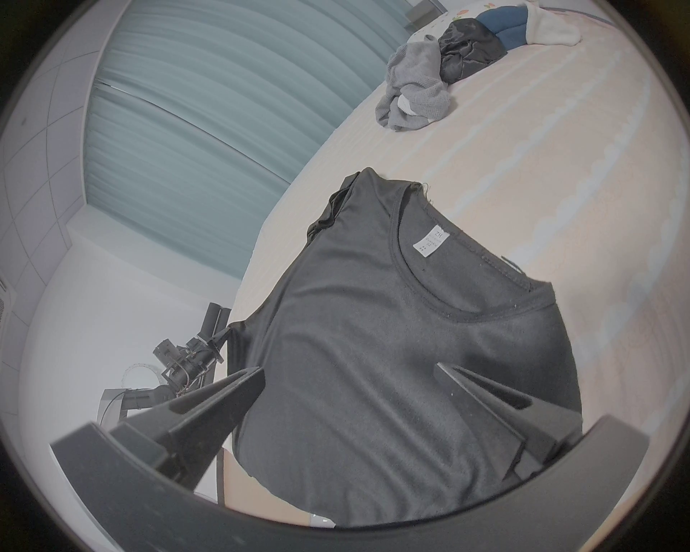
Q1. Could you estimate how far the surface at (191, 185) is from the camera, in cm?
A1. The camera sees the surface at (191, 185) at a depth of 130.6 cm.

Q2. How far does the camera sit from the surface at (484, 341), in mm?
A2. The depth of the surface at (484, 341) is 97 mm.

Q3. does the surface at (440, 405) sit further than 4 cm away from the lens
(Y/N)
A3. Y

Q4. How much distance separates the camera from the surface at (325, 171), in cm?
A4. The z-distance from the camera to the surface at (325, 171) is 57.5 cm.

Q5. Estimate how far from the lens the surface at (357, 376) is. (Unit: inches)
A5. Measured from the camera, the surface at (357, 376) is 6.3 in away.

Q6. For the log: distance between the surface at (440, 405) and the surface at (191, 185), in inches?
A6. The surface at (440, 405) and the surface at (191, 185) sit about 83.7 in from each other.

